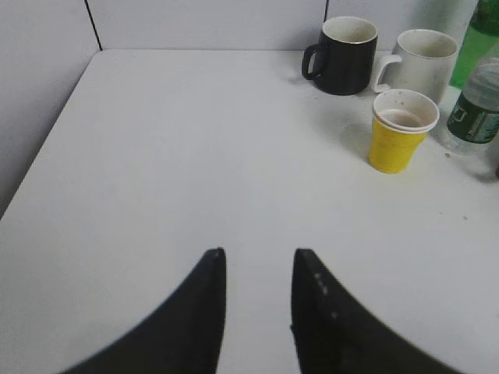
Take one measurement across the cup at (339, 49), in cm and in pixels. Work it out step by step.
Actual size ≈ 11.8 cm
Endpoints: (331, 92), (346, 16)
Apparent size = √((346 - 331)² + (92 - 16)²) = 77 px
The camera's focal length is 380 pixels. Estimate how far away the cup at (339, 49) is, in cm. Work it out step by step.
Distance from the camera = focal length × actual size / apparent size = 380 × 11.8 / 77 = 58.2 cm
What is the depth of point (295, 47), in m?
0.683
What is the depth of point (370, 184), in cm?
46.9
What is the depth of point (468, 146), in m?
0.491
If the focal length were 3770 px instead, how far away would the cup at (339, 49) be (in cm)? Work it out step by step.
Distance from the camera = focal length × actual size / apparent size = 3770 × 11.8 / 77 = 577.7 cm
